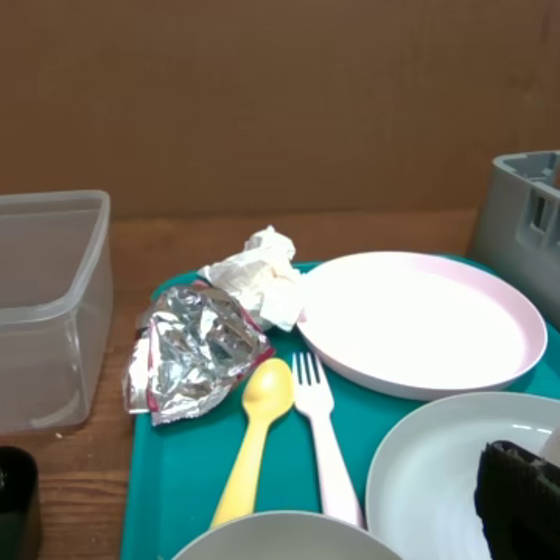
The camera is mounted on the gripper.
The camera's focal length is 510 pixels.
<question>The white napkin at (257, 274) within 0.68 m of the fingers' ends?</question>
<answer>Yes.</answer>
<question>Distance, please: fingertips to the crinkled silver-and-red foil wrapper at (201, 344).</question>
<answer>9.0 in.</answer>
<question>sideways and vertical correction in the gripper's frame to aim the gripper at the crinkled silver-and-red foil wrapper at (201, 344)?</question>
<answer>Left by 1.0 in, down by 4.2 in.</answer>
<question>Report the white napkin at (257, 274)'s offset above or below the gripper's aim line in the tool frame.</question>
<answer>Down by 3.5 in.</answer>
